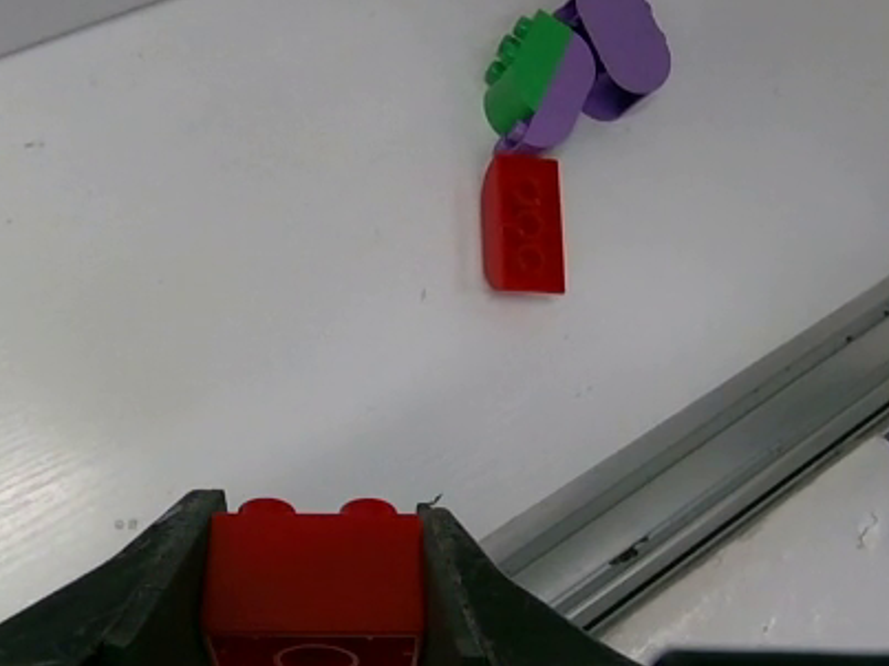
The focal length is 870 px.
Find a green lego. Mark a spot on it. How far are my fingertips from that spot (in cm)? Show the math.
Where the fingertips would meet: pixel (317, 519), depth ≈ 14.9 cm
Green lego: pixel (521, 71), depth ≈ 38.8 cm
Forward = object depth - fingertip depth = 38.8 - 14.9 = 23.9 cm
Right of the fingertips ≈ 8.2 cm
Down from the fingertips ≈ -17.4 cm
Straight-line distance = √(forward² + right² + down²) = √(23.9² + 8.2² + (-17.4)²) = 30.7 cm
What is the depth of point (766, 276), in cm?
45.1
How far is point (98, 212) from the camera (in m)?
0.358
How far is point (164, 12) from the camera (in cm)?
37.6
